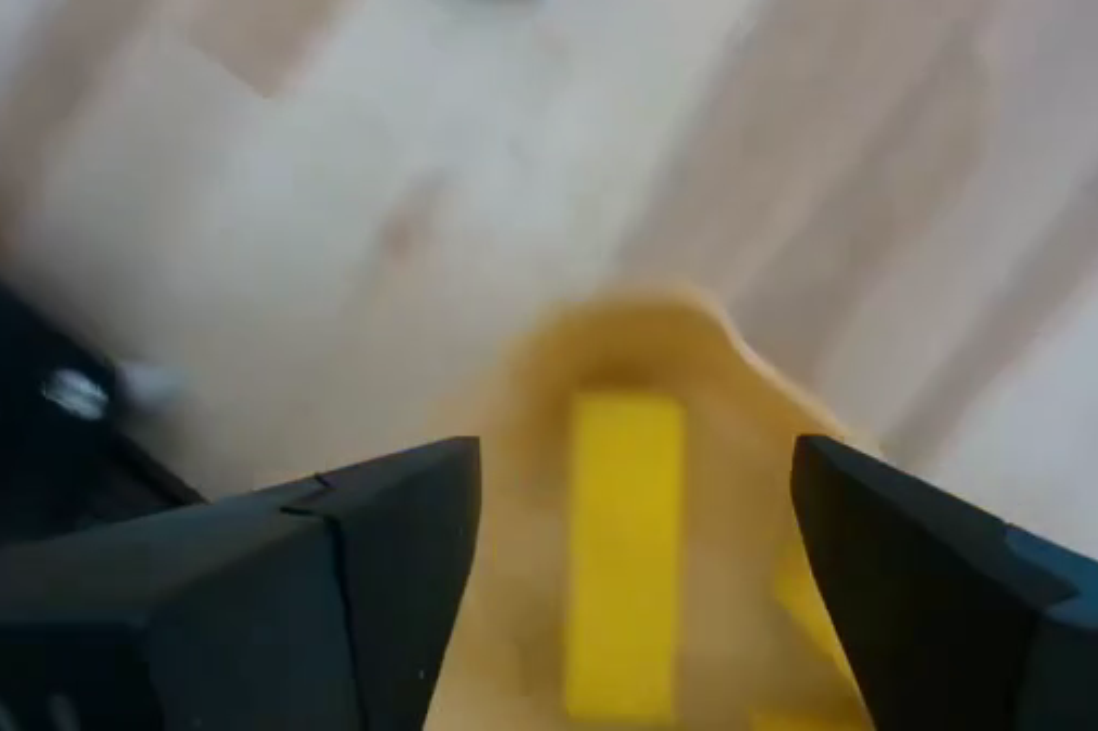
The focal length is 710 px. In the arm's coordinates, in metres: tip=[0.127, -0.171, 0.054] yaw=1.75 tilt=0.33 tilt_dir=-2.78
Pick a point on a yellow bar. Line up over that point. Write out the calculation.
Yellow bar: at (628, 547)
Where the gripper would land: (632, 424)
Error right in the picture ~ -0.001 m
Error up in the picture ~ -0.028 m
Picture right, in the arm's axes = (cos(yaw), sin(yaw)) = (cos(1.75), sin(1.75)) = (-0.178, 0.984)
Picture up, in the arm's axes = (-sin(yaw), cos(yaw)) = (-0.984, -0.178)
Move = error right * picture right + error up * picture up = -0.001 * (-0.178, 0.984) + (-0.028) * (-0.984, -0.178) = (0.028, 0.004) m
New position = tip + move = (0.127, -0.171) + (0.028, 0.004) = (0.155, -0.167) m
Length of the move = sqrt(0.028**2 + 0.004**2) = 0.028 m
Already lined up (within 0.02 m)? 0.028 >= 0.02, so no
